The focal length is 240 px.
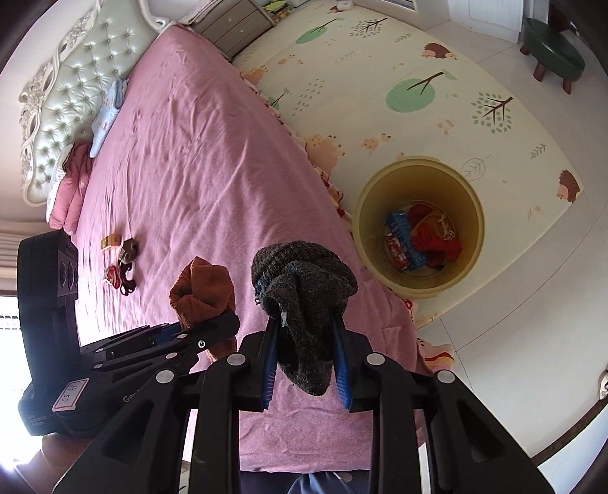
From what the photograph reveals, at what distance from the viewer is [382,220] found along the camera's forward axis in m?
0.66

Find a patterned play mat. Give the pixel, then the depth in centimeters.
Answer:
[420, 94], 67.3 centimeters

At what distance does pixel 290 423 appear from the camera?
22.1 centimetres

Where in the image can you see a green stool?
[555,52]

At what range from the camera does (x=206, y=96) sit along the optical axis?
16.28 inches

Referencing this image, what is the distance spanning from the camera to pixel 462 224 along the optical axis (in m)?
0.51

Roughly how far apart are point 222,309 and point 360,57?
1.16 m

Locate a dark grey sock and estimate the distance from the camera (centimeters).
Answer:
(305, 290), 10.6 centimeters

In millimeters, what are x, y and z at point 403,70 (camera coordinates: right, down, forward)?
(405, -730, 705)

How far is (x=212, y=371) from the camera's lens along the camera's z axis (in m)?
0.07

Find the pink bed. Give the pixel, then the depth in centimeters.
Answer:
[197,159], 37.1 centimeters

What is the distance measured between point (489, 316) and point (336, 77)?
1094 millimetres

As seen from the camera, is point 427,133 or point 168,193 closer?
point 168,193

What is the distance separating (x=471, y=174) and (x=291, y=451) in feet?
2.73

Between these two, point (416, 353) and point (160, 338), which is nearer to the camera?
point (160, 338)

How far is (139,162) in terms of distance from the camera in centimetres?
51.0

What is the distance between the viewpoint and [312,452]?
0.647 ft

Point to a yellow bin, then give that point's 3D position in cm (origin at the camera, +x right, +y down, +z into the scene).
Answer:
(470,213), at (36.5, -7.7, 42.1)

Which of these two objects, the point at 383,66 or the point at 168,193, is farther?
the point at 383,66

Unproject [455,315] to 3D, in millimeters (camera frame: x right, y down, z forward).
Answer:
(468, 207, 599)

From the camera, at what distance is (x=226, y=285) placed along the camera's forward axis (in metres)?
0.16

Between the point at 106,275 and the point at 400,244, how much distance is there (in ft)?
2.88
